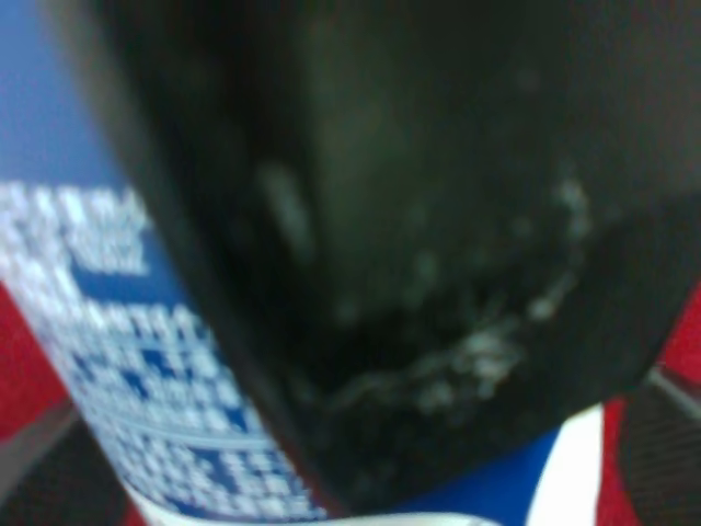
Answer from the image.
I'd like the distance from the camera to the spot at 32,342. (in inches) 14.7 inches
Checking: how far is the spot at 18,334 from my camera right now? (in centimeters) 37.6 centimeters
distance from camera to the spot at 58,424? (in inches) 3.9 inches
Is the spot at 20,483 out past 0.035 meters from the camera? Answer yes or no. yes
